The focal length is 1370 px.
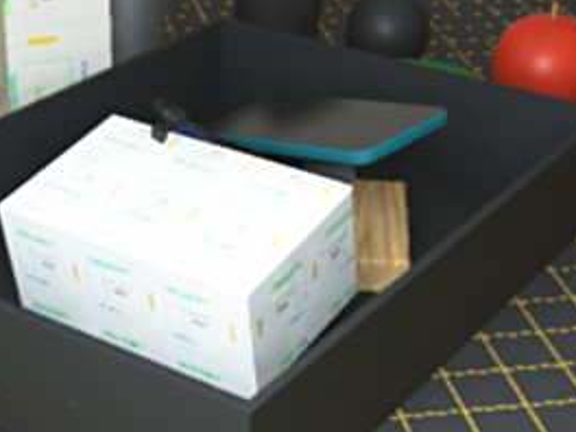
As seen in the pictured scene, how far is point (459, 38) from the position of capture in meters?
1.20

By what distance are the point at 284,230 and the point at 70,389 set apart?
0.14 m

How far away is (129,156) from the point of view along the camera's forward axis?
0.76 m

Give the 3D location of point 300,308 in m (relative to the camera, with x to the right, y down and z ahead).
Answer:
(0.006, 0.048, 0.710)

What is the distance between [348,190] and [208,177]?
77 millimetres

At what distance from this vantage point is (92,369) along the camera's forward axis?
61.2 centimetres

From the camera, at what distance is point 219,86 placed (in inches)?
40.31

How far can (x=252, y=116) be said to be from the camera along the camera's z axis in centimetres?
88.6

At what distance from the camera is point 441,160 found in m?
0.94

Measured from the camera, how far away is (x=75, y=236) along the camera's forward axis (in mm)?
708

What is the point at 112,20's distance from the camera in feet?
3.32

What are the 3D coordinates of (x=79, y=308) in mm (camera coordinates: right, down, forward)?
(-114, 51, 743)

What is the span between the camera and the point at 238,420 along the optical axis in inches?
22.50

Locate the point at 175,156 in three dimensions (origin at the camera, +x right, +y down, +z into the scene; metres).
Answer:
(-0.062, -0.033, 0.759)

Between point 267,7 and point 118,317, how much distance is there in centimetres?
42.2

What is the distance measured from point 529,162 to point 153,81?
26.0cm
